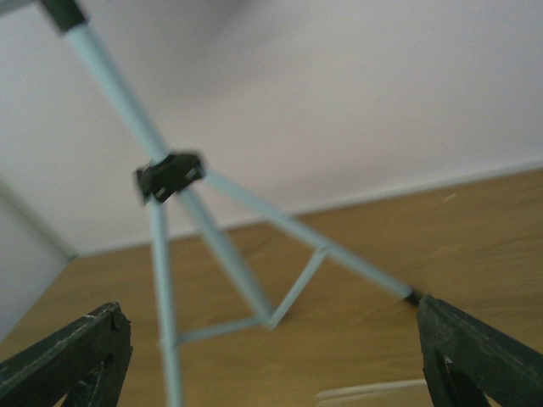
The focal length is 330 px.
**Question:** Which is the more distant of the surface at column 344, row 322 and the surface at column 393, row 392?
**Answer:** surface at column 344, row 322

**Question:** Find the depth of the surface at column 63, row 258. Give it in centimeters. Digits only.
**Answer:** 91.6

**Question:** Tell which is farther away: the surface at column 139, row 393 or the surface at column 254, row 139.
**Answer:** surface at column 254, row 139

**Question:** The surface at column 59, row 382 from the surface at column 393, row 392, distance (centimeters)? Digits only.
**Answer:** 35.9

